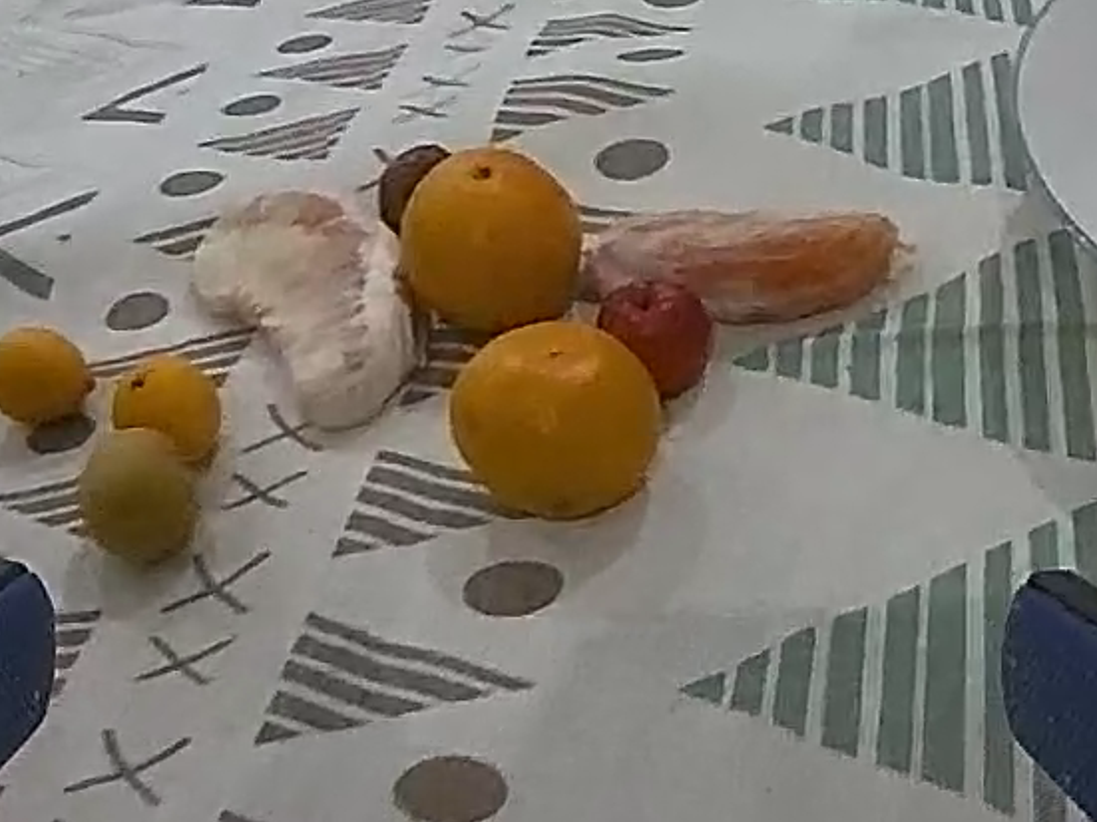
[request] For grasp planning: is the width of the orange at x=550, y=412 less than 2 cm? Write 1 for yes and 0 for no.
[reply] 0
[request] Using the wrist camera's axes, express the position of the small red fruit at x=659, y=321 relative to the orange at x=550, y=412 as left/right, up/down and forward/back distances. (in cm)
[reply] right 2.3, up 1.5, forward 3.1
